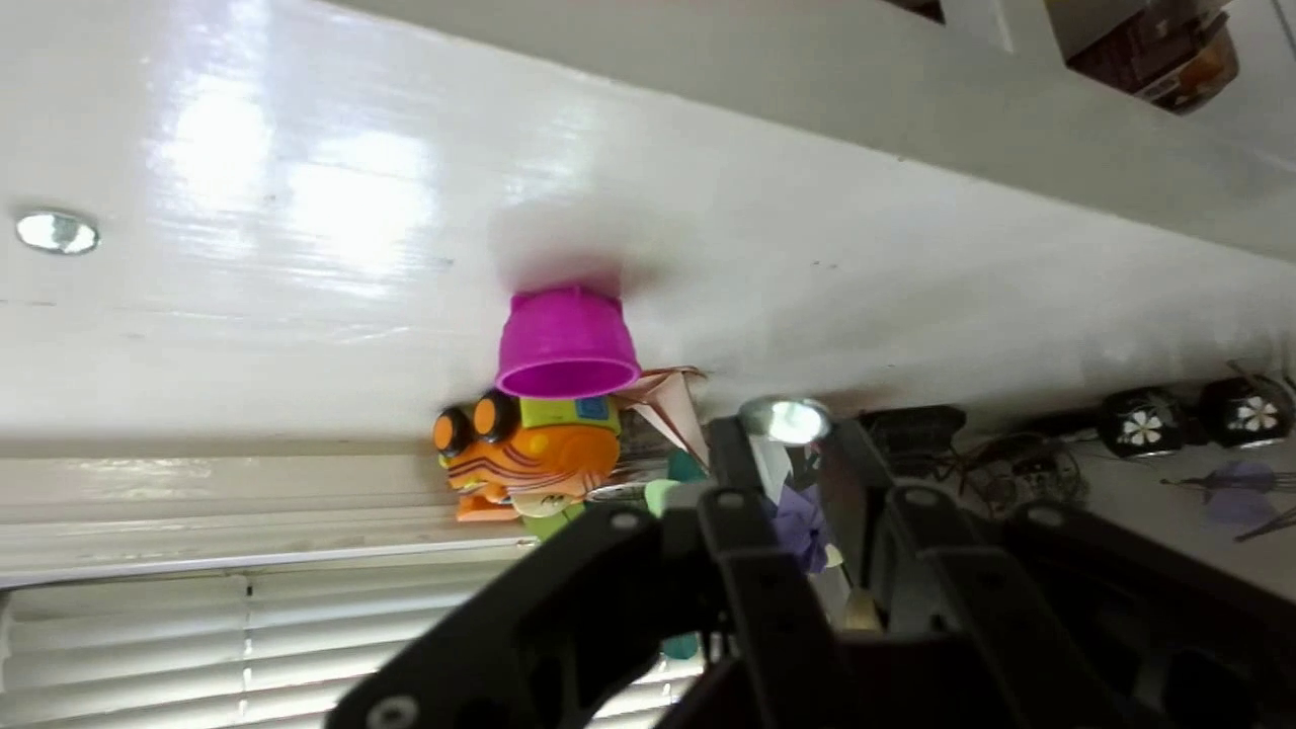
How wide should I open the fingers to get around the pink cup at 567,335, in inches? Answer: 2.0
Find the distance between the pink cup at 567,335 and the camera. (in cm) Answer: 28.0
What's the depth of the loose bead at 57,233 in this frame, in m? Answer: 0.213
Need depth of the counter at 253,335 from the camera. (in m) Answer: 0.310
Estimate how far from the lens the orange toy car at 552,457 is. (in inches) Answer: 16.5
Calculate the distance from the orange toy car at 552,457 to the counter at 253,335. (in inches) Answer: 6.6
